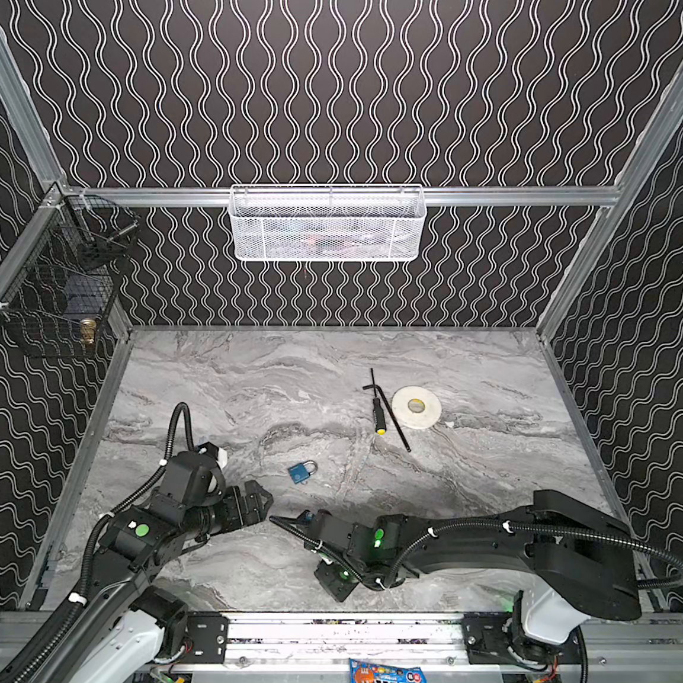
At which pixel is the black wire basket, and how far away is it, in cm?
(53, 300), 94.4 cm
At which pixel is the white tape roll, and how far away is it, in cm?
(418, 408), 106.0 cm
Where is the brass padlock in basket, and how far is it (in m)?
(87, 324), 0.826 m
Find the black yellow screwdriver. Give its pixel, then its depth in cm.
(378, 419), 101.4 cm
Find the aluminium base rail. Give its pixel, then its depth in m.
(252, 642), 0.765 m
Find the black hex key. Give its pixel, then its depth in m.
(376, 386), 1.095 m
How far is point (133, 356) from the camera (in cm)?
116.0
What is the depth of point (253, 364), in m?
1.142
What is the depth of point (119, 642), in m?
0.588
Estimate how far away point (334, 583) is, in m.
0.727
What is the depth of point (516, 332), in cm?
122.1
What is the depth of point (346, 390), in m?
1.092
